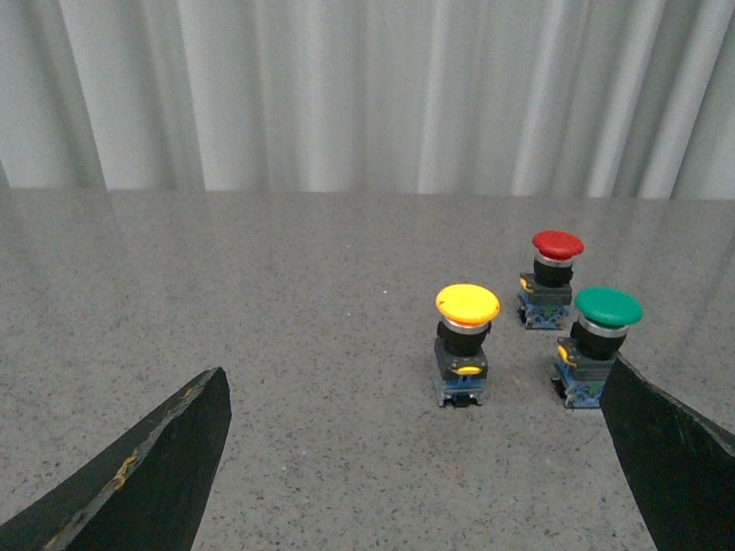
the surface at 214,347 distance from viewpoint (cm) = 35.8
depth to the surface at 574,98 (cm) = 64.2
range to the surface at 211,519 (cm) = 23.2
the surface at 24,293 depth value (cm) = 42.9
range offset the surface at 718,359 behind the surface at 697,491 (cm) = 27.6
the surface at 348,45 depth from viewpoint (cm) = 60.8
